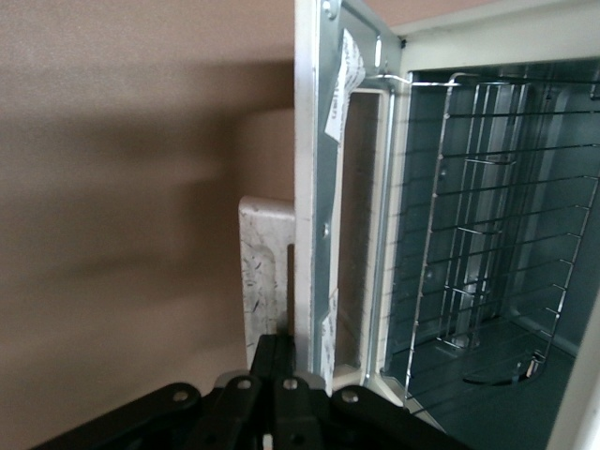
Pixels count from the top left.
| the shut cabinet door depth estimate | not in frame |
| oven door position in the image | x=323, y=187 |
